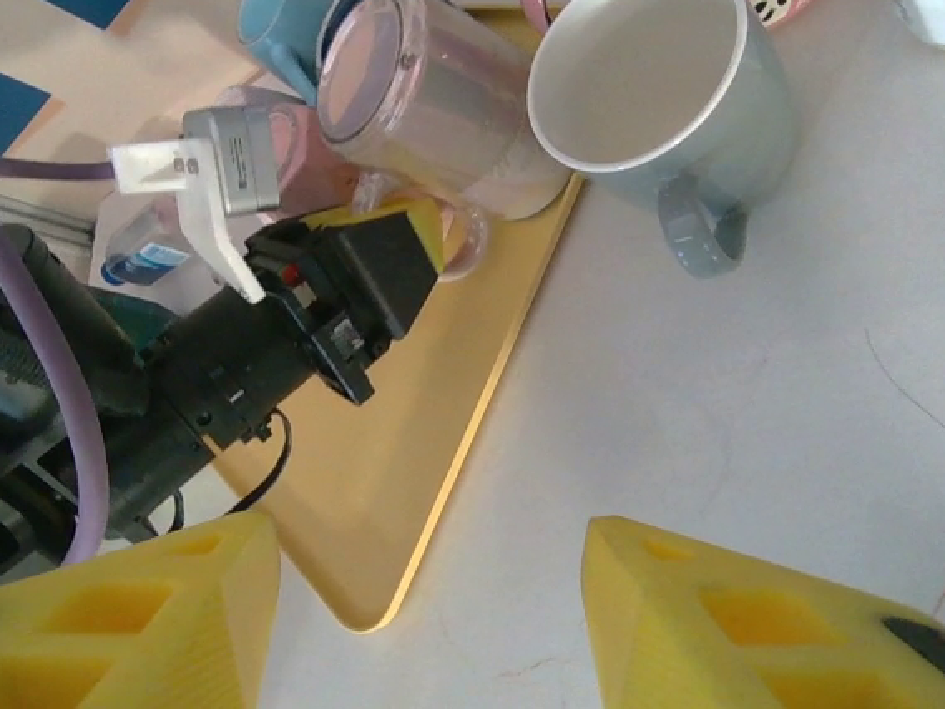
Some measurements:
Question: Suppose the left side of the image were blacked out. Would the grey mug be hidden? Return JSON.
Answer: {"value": "no"}

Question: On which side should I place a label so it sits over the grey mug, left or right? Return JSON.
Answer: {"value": "right"}

